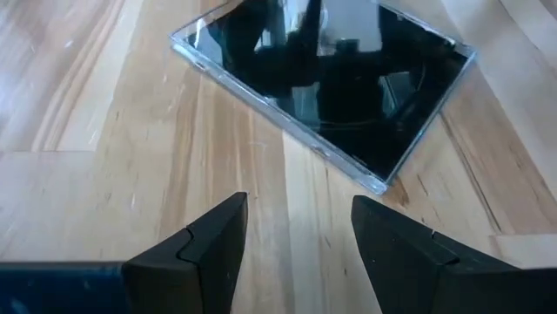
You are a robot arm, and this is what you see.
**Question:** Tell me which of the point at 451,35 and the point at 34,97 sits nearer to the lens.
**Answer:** The point at 34,97 is in front.

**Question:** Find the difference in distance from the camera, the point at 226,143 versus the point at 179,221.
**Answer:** It's 2.8 cm deeper.

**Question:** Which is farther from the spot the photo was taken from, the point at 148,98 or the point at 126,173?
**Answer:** My answer is the point at 148,98.

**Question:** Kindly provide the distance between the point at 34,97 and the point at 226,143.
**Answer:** That's roughly 10.5 cm.

